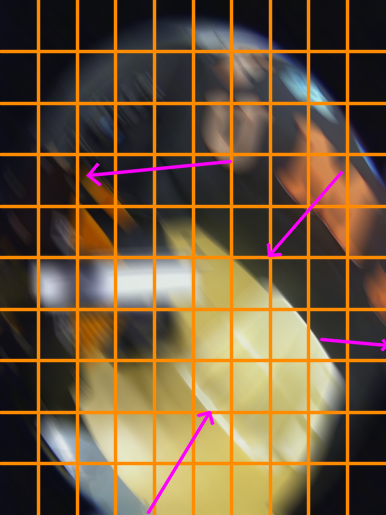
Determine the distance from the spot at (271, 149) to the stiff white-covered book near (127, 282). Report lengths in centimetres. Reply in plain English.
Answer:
Roughly 59.7 centimetres.
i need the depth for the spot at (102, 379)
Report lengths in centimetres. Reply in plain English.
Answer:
Its depth is about 23.3 centimetres.
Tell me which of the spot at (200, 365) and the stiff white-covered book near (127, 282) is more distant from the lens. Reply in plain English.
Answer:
I'd go with the spot at (200, 365).
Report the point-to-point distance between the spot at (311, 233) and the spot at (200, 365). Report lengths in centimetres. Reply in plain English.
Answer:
My estimate is 50.2 centimetres.
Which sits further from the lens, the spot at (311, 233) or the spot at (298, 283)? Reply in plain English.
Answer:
The spot at (298, 283) is further away.
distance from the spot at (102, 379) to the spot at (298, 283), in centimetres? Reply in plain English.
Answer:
Close to 66.9 centimetres.
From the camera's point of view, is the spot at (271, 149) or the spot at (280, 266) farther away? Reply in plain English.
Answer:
The spot at (280, 266), it's more distant.
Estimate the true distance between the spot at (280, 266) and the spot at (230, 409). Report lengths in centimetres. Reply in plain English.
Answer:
Just about 47.8 centimetres.
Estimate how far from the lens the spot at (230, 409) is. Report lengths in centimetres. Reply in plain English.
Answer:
24.4 centimetres from the camera.
